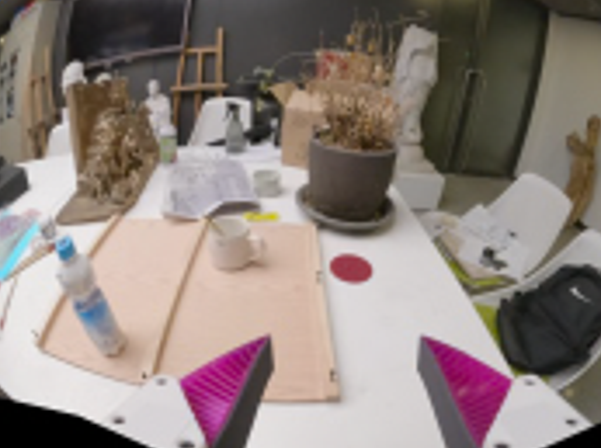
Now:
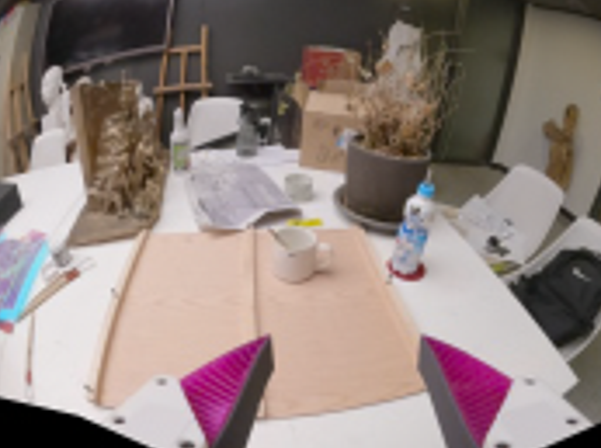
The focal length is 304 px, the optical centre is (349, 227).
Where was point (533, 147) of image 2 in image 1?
[556, 161]
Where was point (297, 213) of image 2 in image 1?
[255, 206]
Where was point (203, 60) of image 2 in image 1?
[218, 61]
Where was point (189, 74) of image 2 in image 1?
[205, 75]
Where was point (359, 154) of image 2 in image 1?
[315, 148]
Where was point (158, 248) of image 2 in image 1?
[124, 230]
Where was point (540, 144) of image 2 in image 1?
[562, 157]
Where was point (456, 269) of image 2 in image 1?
[412, 275]
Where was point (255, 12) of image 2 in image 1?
[270, 15]
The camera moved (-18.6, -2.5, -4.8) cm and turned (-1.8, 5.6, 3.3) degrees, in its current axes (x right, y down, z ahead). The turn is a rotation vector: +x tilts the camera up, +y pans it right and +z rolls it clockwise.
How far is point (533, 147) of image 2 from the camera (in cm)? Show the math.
Match in image 1: (556, 161)
Lens distortion: too large to triangulate
Depth ~ 344.9 cm
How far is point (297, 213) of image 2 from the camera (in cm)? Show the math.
Match in image 1: (255, 206)
Lens distortion: small
With the camera's turn undone = (255, 206) rotated by (1.8, -5.6, -3.3) degrees = (220, 202)
Shift in x = 220 - 297 = -77 px
Pixels from centre = 220 - 349 = -129 px
Depth = (focal length * move right - pixels from centre * move ahead) / shift = (304 * (-18.6) - (-129) * (-4.8)) / (-77) = (-5654.4 - 619.2) / (-77) = -6273.6 / (-77) = 81.5 cm
